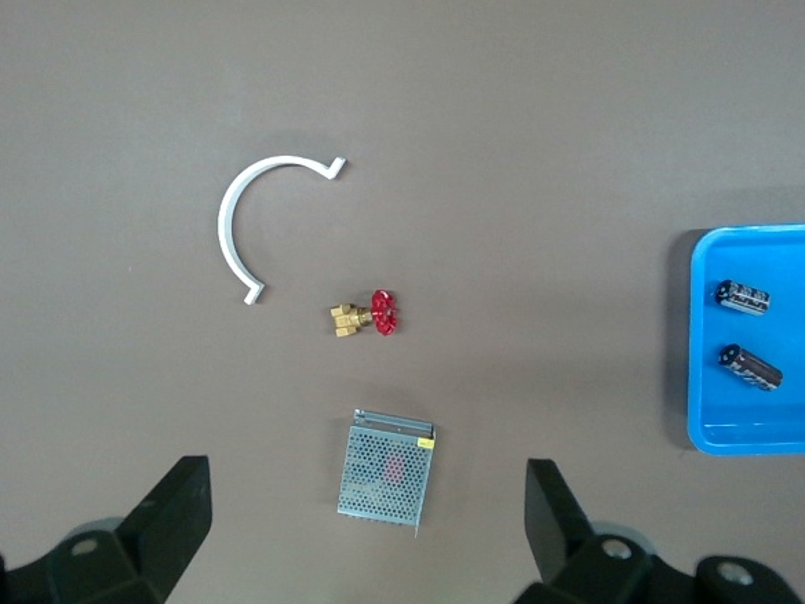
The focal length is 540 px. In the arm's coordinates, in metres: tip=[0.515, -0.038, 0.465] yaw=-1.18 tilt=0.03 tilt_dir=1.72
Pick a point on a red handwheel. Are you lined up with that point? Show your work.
Red handwheel: at (383, 308)
Going straight down, the gripper lands at: (404, 305)
Error right in the picture ≈ -0.022 m
Error up in the picture ≈ 0.004 m
Picture right, in the arm's axes = (cos(yaw), sin(yaw)) = (cos(-1.18), sin(-1.18)) = (0.381, -0.925)
Picture up, in the arm's axes = (-sin(yaw), cos(yaw)) = (0.925, 0.381)
Move = error right × picture right + error up × picture up = -0.022 × (0.381, -0.925) + 0.004 × (0.925, 0.381) = (-0.005, 0.022) m
New position = tip + move = (0.515, -0.038) + (-0.005, 0.022) = (0.510, -0.016) m
Length of the move = √((-0.005)² + 0.022²) = 0.023 m
Lined up (within 0.02 m)? 0.023 ≥ 0.02, so no
